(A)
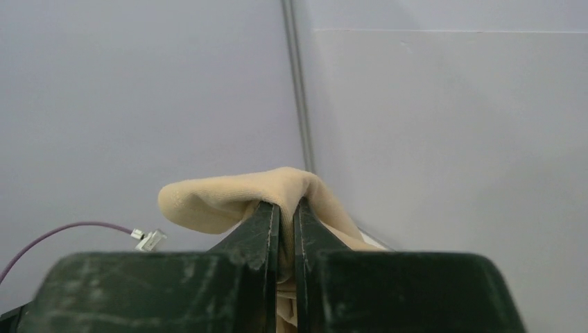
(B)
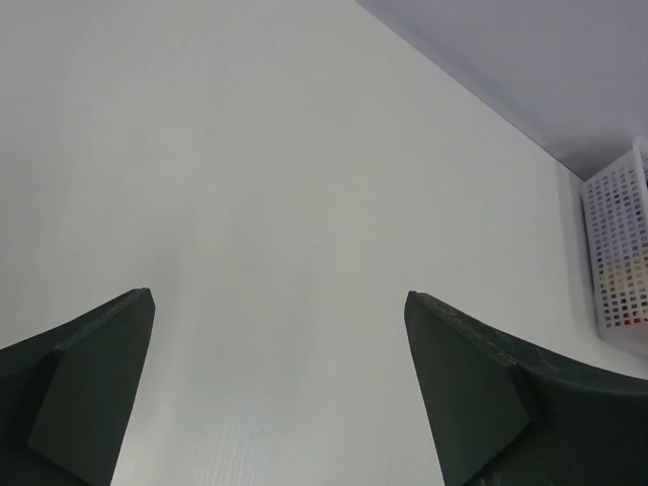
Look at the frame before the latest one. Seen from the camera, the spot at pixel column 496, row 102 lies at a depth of 506mm.
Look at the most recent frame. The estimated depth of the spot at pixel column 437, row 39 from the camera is 635mm.
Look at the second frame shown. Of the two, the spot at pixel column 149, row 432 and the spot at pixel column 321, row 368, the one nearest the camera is the spot at pixel column 149, row 432.
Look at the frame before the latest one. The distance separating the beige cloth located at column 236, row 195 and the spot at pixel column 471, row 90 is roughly 549mm.
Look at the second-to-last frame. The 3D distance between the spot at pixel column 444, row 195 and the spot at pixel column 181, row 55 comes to 690mm.
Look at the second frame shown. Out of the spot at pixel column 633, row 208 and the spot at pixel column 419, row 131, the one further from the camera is the spot at pixel column 633, row 208.
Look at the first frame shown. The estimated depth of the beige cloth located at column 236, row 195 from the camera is 125mm.
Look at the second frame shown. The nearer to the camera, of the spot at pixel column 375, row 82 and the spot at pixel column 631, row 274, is the spot at pixel column 375, row 82.
